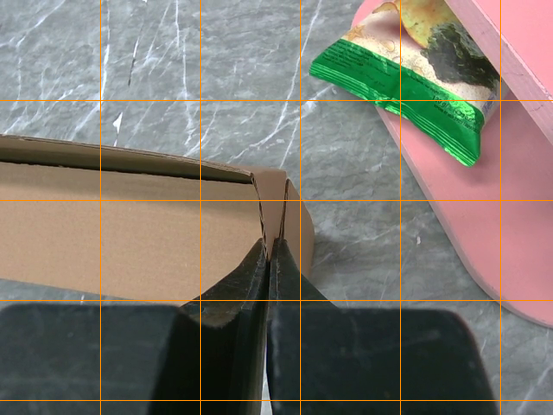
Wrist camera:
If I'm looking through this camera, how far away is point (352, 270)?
32.3 centimetres
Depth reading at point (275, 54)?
40.9 centimetres
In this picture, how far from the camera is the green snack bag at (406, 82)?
28.4 centimetres
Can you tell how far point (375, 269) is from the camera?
32.1 centimetres
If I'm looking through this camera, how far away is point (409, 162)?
32.6 centimetres
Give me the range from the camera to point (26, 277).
16.7 centimetres
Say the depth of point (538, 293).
27.3 centimetres
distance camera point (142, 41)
44.4 centimetres
